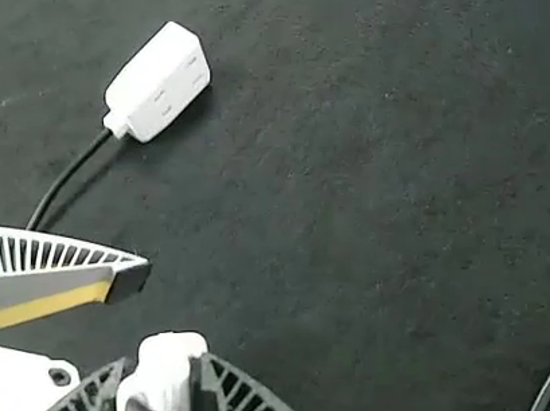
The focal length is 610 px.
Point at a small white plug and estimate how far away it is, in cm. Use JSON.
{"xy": [168, 73], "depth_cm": 28.4}
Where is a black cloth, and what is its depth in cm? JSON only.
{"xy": [369, 214], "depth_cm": 24.8}
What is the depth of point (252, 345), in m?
0.239
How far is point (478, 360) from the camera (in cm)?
21.8
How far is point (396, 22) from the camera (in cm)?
28.1
